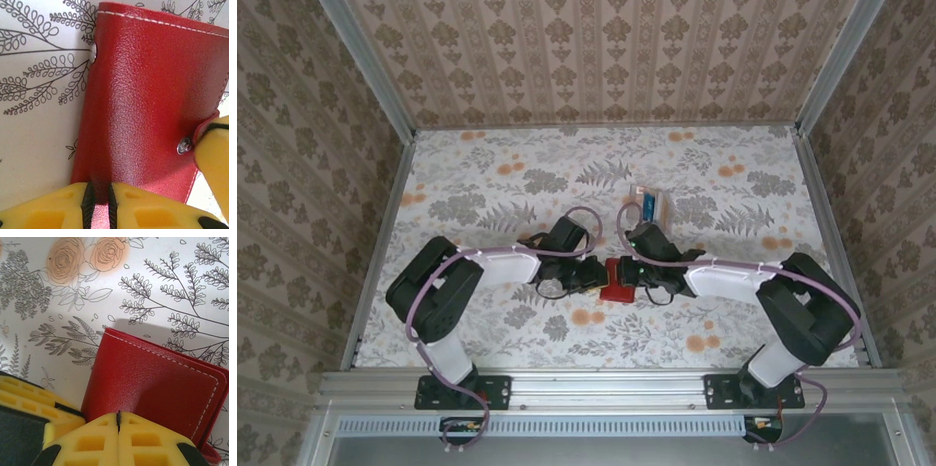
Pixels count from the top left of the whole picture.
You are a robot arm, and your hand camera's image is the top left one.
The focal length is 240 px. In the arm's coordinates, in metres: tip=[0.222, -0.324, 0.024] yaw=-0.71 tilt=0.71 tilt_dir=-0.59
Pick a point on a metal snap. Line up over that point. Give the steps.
Metal snap: pixel (183, 147)
Spot straight below the gripper: (100, 192)
Gap right in the picture ≈ 0.046 m
Gap up in the picture ≈ 0.004 m
Picture right, in the arm's axes = (cos(yaw), sin(yaw)) = (cos(-0.71), sin(-0.71)) = (0.758, -0.652)
Picture up, in the arm's axes = (-sin(yaw), cos(yaw)) = (0.652, 0.758)
Move = gap right × picture right + gap up × picture up = 0.046 × (0.758, -0.652) + 0.004 × (0.652, 0.758) = (0.037, -0.027) m
Goal = tip + move = (0.222, -0.324) + (0.037, -0.027) = (0.259, -0.351) m
Length of the move = √(0.037² + (-0.027)²) = 0.046 m
Lined up already (within 0.02 m)? 0.046 ≥ 0.02, so no
